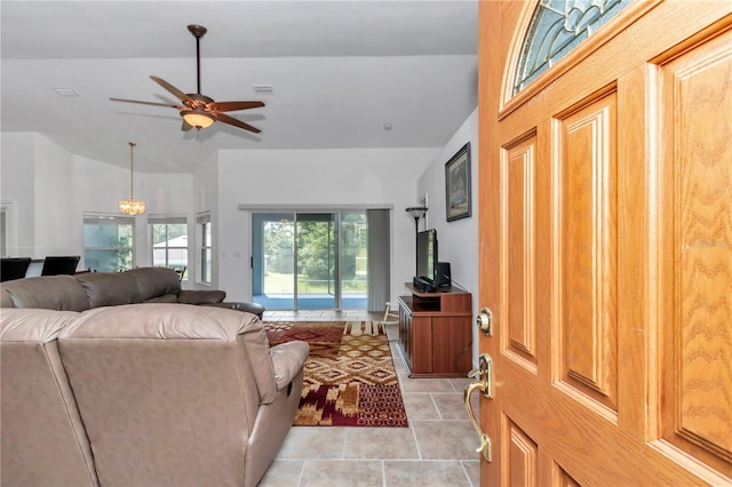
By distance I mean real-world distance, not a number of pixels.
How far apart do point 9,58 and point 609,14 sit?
591 cm

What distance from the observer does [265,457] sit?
164cm

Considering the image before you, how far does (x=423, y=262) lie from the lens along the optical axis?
4027mm

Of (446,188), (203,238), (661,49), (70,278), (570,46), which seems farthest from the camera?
(203,238)

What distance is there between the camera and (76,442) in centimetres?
141

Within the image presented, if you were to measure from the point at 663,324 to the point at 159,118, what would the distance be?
634 centimetres

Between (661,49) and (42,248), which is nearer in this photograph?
(661,49)

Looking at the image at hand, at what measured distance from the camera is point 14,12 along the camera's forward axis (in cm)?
299

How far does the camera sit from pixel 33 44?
3551 millimetres

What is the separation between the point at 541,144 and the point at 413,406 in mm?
2393

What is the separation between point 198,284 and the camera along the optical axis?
23.6 ft

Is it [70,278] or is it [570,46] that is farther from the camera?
[70,278]

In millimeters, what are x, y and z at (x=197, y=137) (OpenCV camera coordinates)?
(-2869, -1799, 5762)

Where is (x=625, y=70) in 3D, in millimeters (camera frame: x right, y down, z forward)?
(395, -264, 517)

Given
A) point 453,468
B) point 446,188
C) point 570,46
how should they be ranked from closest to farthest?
point 570,46, point 453,468, point 446,188

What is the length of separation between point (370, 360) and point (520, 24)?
3.38m

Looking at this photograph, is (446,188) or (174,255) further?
(174,255)

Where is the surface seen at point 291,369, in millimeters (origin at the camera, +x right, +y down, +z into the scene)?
(-382, 644, 1728)

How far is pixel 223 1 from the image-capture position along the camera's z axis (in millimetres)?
2912

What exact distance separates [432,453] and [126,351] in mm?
1718

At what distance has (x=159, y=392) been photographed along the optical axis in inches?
53.0

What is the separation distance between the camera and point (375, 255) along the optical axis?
638 centimetres

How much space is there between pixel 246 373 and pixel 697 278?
1.39m
